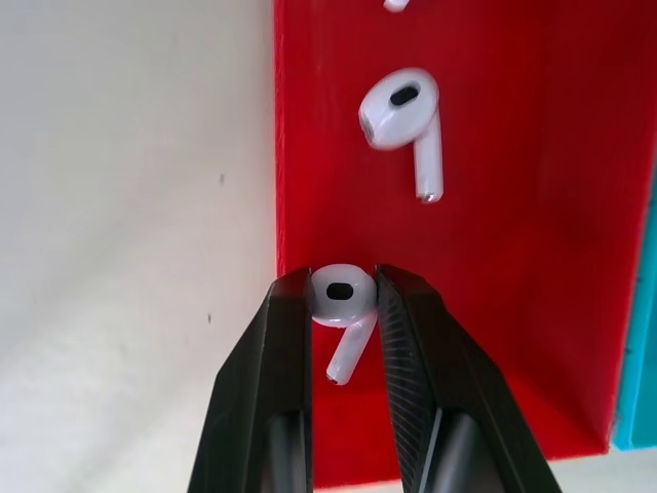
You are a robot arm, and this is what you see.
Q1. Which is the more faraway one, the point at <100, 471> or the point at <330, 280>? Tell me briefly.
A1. The more distant is the point at <100, 471>.

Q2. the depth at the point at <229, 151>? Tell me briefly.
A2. Estimated at 0.121 metres.

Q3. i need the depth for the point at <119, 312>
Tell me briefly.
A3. That's 0.131 metres.

